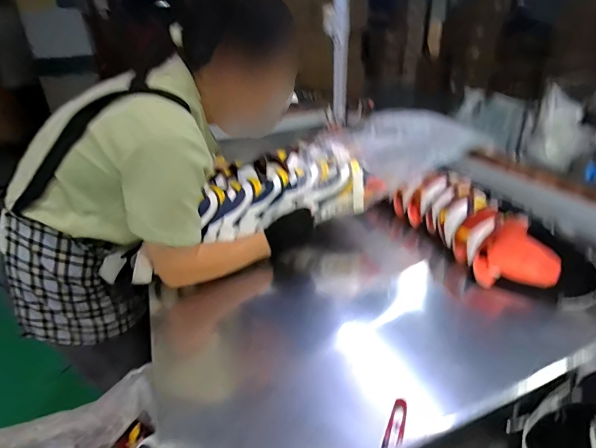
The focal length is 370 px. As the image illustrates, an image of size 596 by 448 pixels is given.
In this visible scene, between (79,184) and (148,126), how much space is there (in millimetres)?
180

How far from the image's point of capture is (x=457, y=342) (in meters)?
0.843

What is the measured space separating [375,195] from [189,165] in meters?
0.436

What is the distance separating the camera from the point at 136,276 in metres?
0.745

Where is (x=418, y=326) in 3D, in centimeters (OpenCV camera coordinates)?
(29.5, 25.1, 89.7)

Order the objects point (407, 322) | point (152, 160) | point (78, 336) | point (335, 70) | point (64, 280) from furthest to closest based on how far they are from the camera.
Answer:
1. point (335, 70)
2. point (407, 322)
3. point (78, 336)
4. point (64, 280)
5. point (152, 160)

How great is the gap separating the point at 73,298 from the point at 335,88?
1165 millimetres

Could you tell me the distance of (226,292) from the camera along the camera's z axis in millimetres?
810

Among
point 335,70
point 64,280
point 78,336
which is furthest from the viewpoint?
point 335,70

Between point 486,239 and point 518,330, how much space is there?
0.217m

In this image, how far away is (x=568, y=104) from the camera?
2096 millimetres

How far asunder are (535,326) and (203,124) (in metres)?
0.791

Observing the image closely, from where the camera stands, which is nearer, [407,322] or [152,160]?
[152,160]

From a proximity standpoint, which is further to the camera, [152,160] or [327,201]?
[327,201]

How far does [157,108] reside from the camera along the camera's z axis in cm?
59.8

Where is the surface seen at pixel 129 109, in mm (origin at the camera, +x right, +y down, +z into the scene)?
(-275, -186, 594)

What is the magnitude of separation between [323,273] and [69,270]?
56.5 centimetres

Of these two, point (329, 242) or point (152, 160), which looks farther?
point (329, 242)

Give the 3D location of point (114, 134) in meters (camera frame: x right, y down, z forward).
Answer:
(-0.298, -0.146, 0.595)

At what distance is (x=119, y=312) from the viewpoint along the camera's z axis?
0.806m

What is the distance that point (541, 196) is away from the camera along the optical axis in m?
0.855

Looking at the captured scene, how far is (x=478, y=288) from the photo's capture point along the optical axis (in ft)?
2.484

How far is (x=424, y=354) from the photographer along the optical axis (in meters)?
0.882
